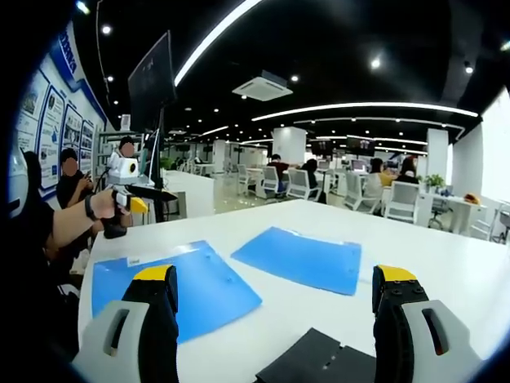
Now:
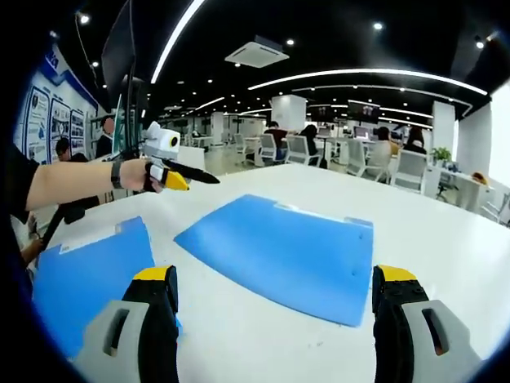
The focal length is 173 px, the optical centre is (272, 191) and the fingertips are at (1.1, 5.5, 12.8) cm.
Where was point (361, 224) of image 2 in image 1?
[355, 245]
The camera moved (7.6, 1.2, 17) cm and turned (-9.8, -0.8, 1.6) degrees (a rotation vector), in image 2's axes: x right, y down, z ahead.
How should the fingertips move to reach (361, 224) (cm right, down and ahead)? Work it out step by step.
Same point in image 1: (355, 245)
Lens distortion: too large to triangulate
Depth by eye ~ 32.0 cm
Right of the camera ~ 18.6 cm
Down from the camera ~ 6.7 cm
From the fingertips = (right, down, depth) - fingertips = (18.6, 6.7, 32.0) - (1.1, 5.5, 12.8) = (17.5, 1.2, 19.2) cm
Between the fingers? no
